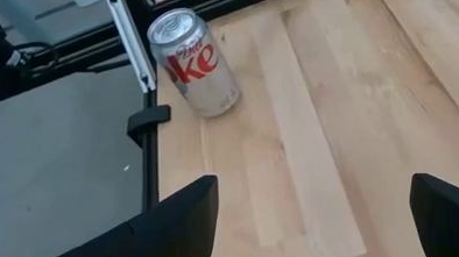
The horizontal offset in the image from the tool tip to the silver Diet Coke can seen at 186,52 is 110mm to the left.
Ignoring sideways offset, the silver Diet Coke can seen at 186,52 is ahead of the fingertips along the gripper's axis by 290mm.
